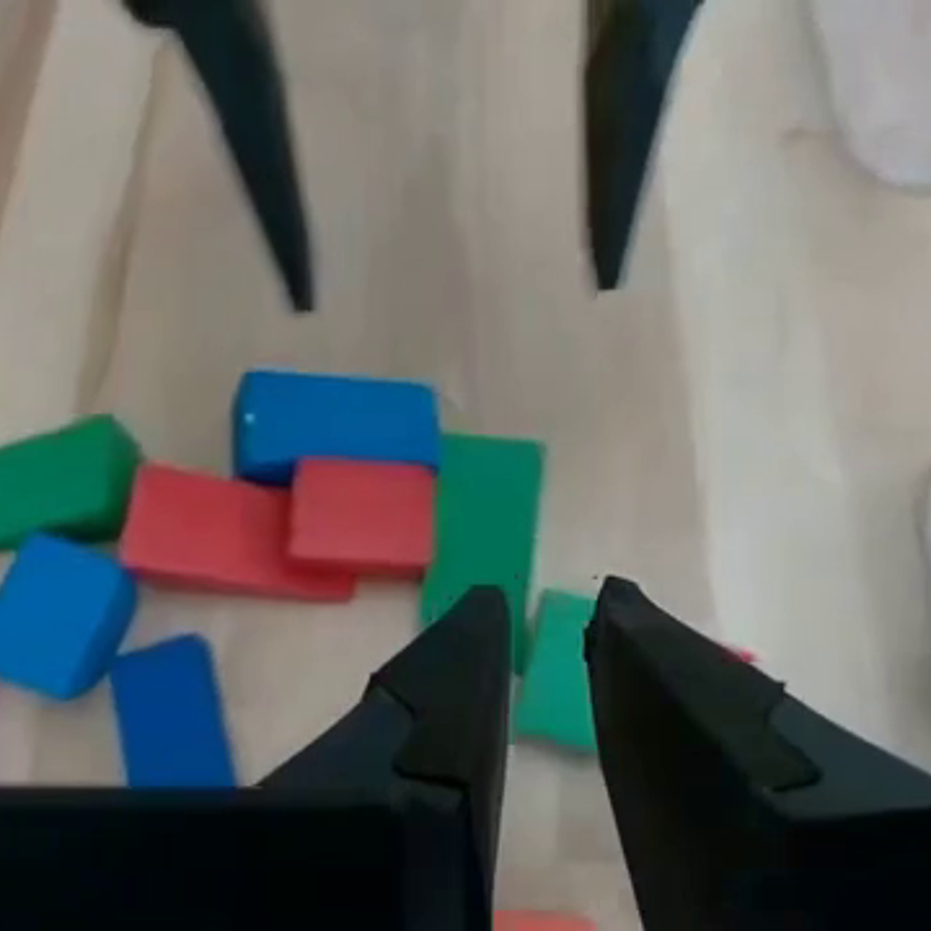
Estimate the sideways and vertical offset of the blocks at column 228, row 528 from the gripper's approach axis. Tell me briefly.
Shift 7.9 cm left and 4.2 cm down.
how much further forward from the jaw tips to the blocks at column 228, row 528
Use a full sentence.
Along the gripper's pointing direction, the blocks at column 228, row 528 lies ahead of the fingertips by 11.7 cm.
